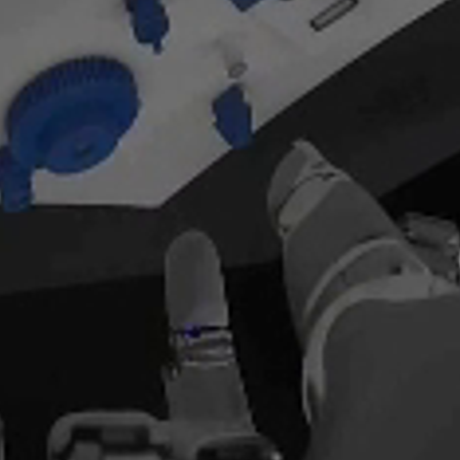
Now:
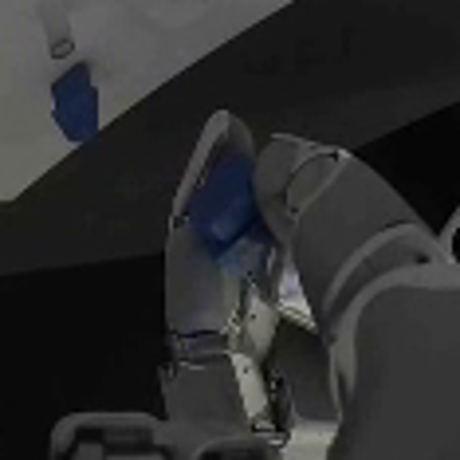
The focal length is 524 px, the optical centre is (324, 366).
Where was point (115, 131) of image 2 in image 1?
[263, 137]
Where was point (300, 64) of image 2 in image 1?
[408, 80]
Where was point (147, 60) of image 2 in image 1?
[290, 80]
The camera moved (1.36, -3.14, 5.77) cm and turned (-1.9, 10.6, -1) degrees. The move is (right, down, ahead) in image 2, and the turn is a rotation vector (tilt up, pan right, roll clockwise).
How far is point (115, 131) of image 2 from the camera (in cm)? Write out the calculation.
In image 1: (263, 137)
Lens distortion: too large to triangulate
Depth ~ 29.3 cm
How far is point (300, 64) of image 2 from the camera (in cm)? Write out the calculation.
In image 1: (408, 80)
Lens distortion: too large to triangulate
Depth ~ 32.5 cm
